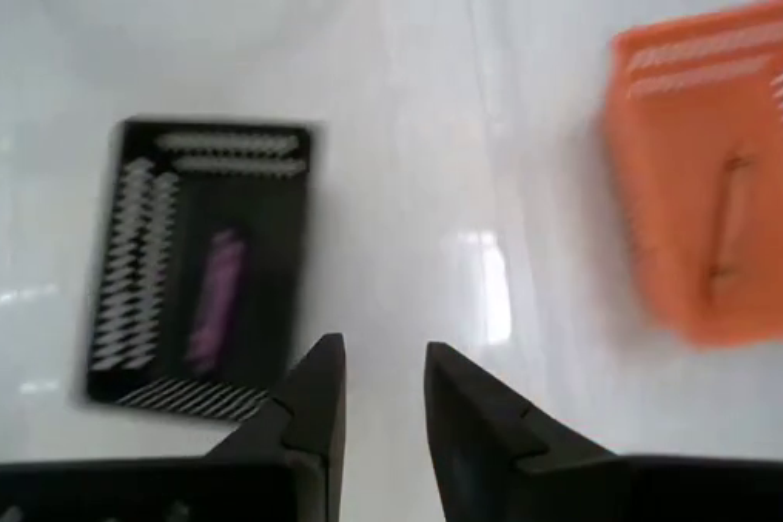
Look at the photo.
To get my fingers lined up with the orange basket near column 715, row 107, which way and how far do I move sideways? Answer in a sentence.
Relative to the jaws, the side-to-side position of the orange basket near column 715, row 107 is 20.1 centimeters right.
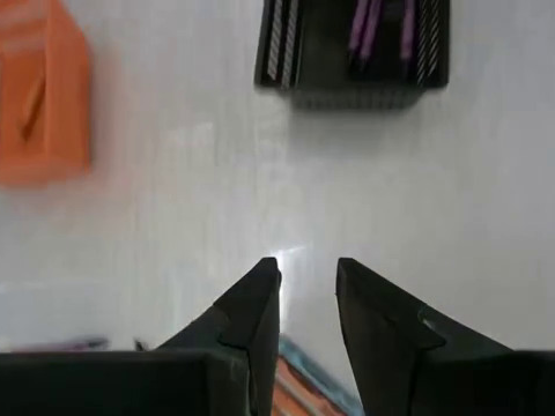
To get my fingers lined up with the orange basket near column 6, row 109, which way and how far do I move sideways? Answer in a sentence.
Relative to the jaws, the side-to-side position of the orange basket near column 6, row 109 is 25.5 centimeters left.
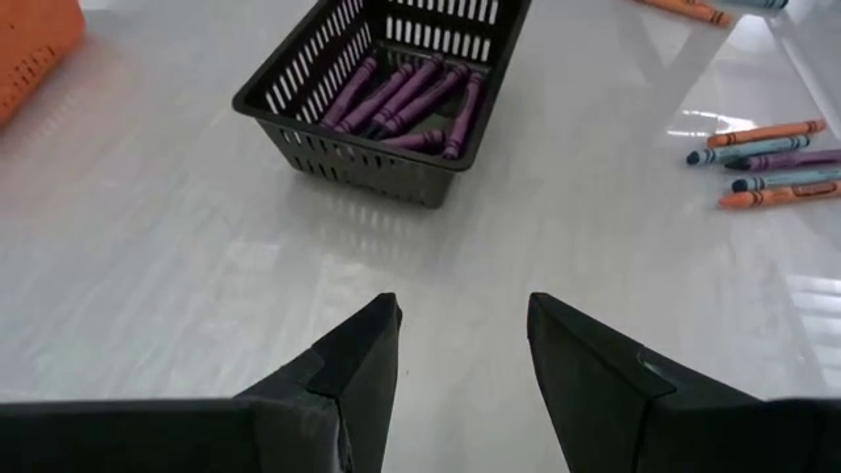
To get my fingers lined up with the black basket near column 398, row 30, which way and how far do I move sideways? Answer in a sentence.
Relative to the jaws, the side-to-side position of the black basket near column 398, row 30 is 2.9 centimeters left.
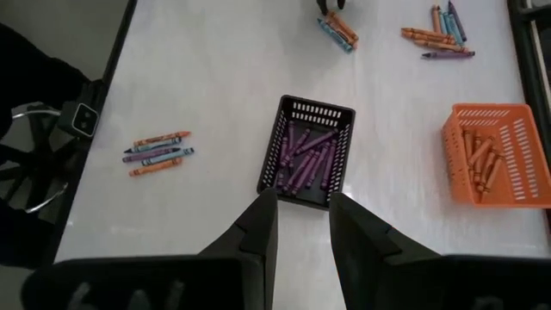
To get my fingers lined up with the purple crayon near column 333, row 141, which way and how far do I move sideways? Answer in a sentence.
Relative to the jaws, the side-to-side position of the purple crayon near column 333, row 141 is 7.7 centimeters right.
